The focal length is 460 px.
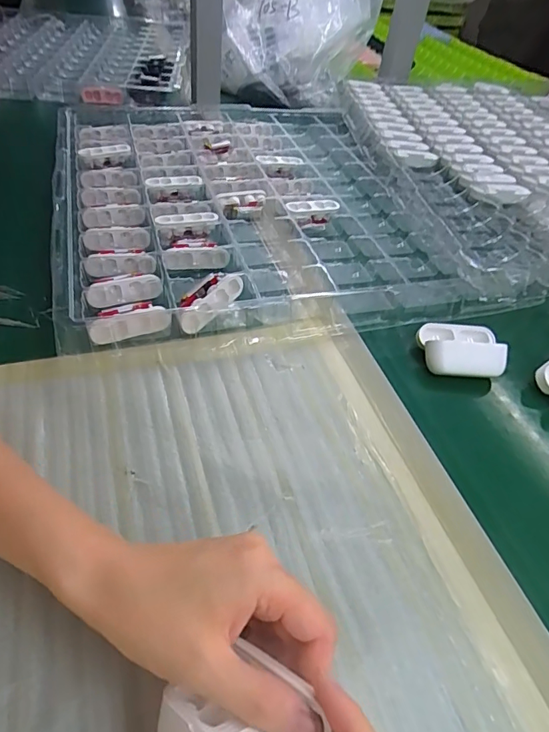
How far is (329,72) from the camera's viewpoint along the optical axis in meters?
0.762

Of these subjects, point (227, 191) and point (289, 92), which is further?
point (289, 92)

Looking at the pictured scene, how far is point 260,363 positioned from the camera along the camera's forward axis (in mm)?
367

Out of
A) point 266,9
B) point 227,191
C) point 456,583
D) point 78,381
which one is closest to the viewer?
point 456,583

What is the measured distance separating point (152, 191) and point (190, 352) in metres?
0.238

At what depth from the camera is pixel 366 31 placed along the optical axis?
0.759 metres

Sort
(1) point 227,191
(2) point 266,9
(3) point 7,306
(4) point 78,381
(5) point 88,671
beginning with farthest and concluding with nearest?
1. (2) point 266,9
2. (1) point 227,191
3. (3) point 7,306
4. (4) point 78,381
5. (5) point 88,671

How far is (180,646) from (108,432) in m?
0.163

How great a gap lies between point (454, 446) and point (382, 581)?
0.494 feet

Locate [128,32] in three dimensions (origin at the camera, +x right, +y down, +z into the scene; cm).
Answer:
(-31.1, -71.0, 95.2)

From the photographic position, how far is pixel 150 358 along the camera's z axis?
0.358m

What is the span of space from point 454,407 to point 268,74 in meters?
0.708

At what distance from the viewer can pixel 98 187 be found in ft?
1.661

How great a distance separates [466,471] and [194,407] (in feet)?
0.711

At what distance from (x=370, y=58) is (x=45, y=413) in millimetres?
993

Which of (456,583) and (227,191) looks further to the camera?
(227,191)

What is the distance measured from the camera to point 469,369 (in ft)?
1.256

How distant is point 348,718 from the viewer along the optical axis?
0.166m

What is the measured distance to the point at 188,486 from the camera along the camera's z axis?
0.288 m

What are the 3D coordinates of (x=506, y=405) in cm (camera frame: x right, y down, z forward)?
(18.5, 3.1, 38.0)

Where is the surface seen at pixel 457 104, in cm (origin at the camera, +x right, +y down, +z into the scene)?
(29.0, -41.6, 74.5)

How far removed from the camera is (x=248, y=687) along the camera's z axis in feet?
0.576

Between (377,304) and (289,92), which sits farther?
(289,92)
